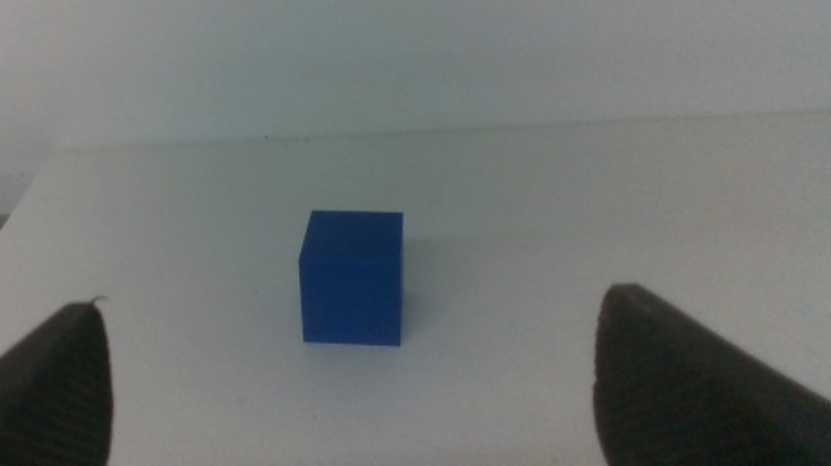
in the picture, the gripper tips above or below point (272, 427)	above
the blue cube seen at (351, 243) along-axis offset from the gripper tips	261mm
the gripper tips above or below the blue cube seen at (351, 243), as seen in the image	below
